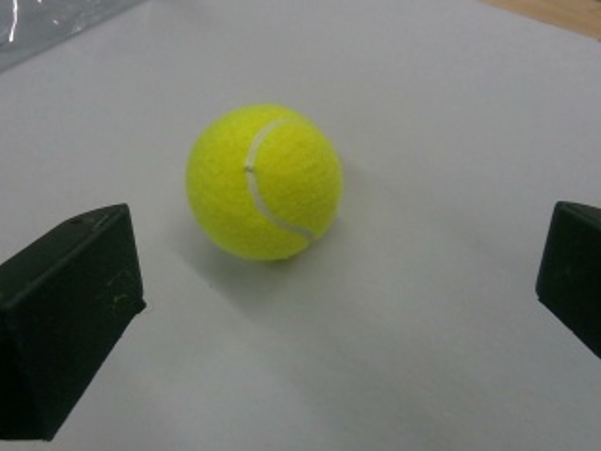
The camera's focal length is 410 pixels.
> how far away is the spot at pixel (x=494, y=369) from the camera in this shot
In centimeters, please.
The depth is 16.1 cm.
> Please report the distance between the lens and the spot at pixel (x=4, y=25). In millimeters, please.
Approximately 340 mm.
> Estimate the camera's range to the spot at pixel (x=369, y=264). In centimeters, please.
Depth: 19.2 cm.
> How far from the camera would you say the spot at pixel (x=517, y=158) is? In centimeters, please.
Approximately 22.4 cm.
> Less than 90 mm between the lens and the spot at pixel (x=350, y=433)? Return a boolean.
False
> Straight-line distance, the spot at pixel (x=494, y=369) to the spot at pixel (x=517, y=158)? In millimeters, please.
My estimate is 122 mm.
